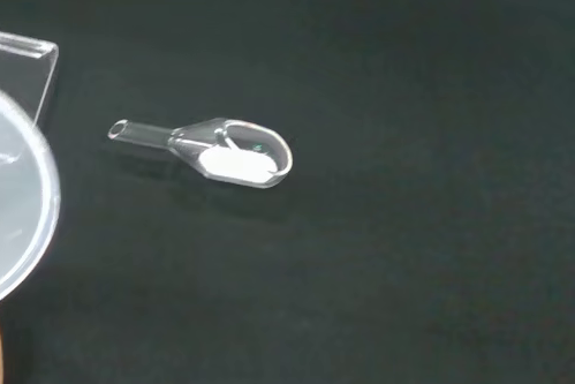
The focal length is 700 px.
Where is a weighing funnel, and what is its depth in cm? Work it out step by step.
Pixel: (228, 151)
Edges: (111, 128), (292, 162)
Apparent size = √((292 − 111)² + (162 − 128)²) = 184 px
True size ≈ 11.0 cm
Distance from the camera = focal length × true size / apparent size = 700 × 11.0 / 184 = 41.8 cm
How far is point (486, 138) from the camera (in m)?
0.481
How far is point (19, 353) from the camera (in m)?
0.330
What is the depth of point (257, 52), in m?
0.485
